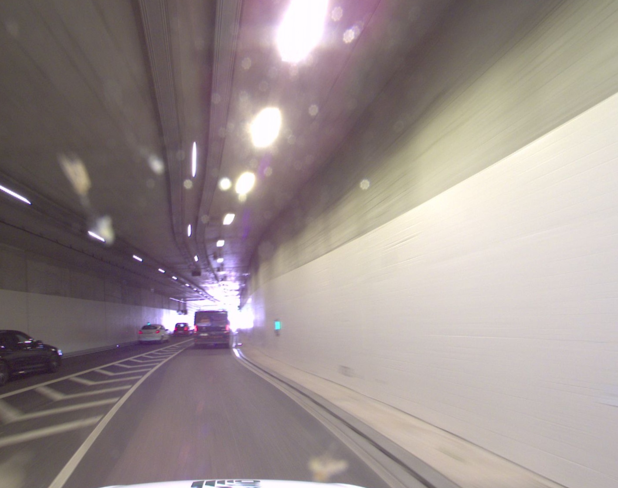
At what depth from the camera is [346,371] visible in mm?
9161

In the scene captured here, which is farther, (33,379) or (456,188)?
(33,379)

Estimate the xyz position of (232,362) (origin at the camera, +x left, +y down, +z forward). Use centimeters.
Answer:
(278, 426, 1502)

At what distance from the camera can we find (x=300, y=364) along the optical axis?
12454 mm

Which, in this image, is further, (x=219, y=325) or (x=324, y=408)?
(x=219, y=325)

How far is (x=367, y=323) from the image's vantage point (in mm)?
8240

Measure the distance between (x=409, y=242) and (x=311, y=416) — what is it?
9.69 feet

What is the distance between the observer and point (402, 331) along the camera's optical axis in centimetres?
688

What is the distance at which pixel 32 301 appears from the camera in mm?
17191

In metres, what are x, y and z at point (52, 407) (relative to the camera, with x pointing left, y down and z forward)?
(4.69, 2.90, 6.70)

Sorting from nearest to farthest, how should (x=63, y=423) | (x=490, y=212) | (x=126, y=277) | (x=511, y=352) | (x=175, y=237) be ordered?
(x=511, y=352), (x=490, y=212), (x=63, y=423), (x=175, y=237), (x=126, y=277)

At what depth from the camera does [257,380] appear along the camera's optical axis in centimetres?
1016

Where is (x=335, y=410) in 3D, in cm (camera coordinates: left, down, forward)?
(-43, 268, 683)

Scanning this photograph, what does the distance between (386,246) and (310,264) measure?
432 centimetres

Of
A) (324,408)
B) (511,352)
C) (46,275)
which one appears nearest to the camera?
(511,352)

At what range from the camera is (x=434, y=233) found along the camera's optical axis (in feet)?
20.0

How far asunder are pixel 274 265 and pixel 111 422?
10433 millimetres

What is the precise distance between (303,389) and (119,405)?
153 inches

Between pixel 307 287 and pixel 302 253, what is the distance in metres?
1.01

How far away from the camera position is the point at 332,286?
33.1 ft

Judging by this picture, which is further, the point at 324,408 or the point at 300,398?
the point at 300,398

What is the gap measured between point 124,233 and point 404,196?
12.4 m

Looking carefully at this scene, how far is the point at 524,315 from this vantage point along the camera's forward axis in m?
4.48
